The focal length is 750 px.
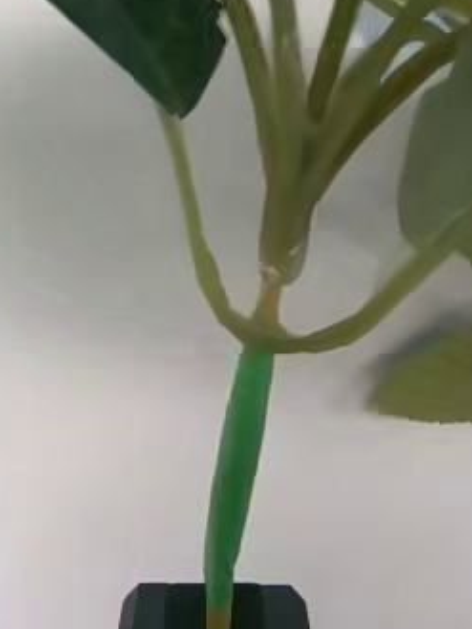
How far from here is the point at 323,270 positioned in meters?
0.217

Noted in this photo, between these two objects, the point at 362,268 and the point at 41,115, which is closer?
the point at 41,115

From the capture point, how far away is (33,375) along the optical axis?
0.676ft

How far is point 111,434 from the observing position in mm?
213

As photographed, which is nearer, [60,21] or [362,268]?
[60,21]

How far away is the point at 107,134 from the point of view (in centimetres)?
20.0

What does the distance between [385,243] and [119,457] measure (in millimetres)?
97

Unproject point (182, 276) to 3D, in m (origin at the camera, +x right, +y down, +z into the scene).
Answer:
(-0.015, -0.011, 0.210)

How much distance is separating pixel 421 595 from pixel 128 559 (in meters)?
0.090

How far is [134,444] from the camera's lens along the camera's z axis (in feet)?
0.703

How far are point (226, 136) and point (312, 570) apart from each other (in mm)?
129

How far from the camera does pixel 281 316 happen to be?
0.216 meters

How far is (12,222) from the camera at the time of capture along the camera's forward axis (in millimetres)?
199

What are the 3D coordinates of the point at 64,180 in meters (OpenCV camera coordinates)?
(-0.047, -0.036, 0.200)

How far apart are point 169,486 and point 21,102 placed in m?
0.114

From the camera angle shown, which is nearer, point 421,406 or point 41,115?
point 41,115

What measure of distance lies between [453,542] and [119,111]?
0.162m

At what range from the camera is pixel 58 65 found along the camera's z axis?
19.5cm

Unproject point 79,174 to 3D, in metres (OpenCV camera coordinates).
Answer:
(-0.043, -0.038, 0.200)

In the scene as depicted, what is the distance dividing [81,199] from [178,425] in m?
0.069

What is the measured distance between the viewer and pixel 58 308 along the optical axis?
8.06 inches
